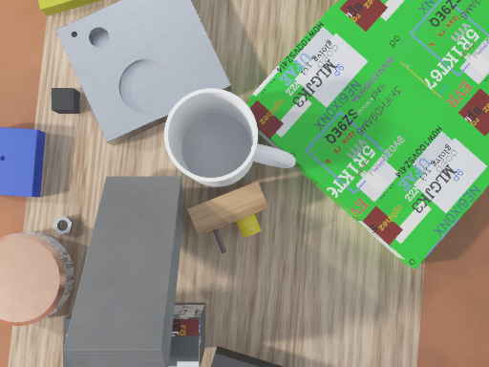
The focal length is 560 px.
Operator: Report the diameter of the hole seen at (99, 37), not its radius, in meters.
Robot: 0.019m
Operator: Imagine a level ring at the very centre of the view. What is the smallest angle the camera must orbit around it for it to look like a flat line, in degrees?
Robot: 87°
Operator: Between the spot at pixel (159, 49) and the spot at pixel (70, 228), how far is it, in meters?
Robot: 0.193m
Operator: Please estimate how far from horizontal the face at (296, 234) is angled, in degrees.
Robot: 0°
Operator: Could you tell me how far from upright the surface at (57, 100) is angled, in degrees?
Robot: 90°
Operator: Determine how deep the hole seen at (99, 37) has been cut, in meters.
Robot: 0.014m
